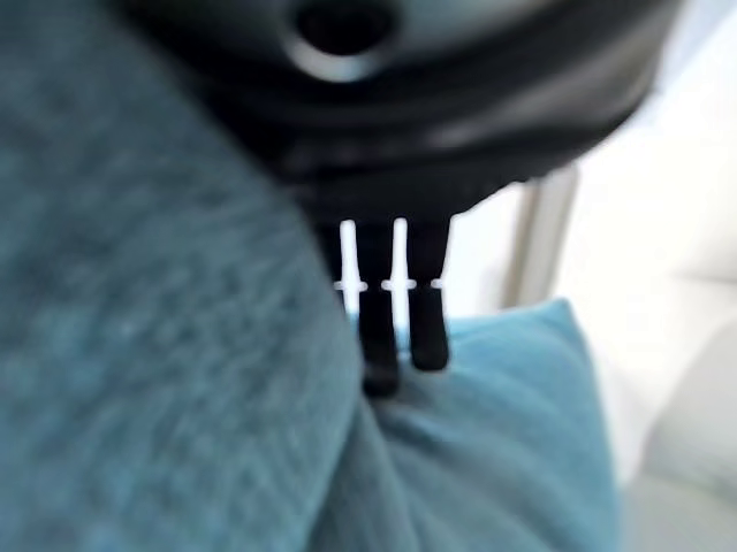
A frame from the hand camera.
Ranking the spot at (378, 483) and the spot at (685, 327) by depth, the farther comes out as the spot at (685, 327).
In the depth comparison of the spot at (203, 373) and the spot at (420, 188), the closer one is the spot at (203, 373).
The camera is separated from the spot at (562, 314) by 14.5 cm.
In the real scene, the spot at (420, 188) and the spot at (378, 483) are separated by 5.6 cm, point to point.
